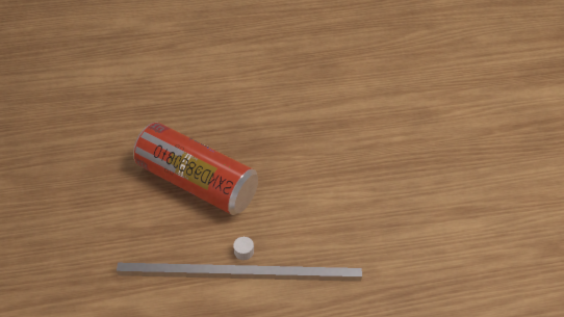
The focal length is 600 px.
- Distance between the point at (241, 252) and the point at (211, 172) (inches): 3
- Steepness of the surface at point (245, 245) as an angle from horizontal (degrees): 1
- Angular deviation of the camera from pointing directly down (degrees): 40
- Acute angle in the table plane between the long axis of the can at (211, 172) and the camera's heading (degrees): 59
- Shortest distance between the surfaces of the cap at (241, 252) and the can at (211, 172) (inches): 1
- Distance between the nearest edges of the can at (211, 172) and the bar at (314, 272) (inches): 2
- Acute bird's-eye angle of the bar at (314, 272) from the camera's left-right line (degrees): 1
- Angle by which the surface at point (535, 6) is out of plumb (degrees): 90
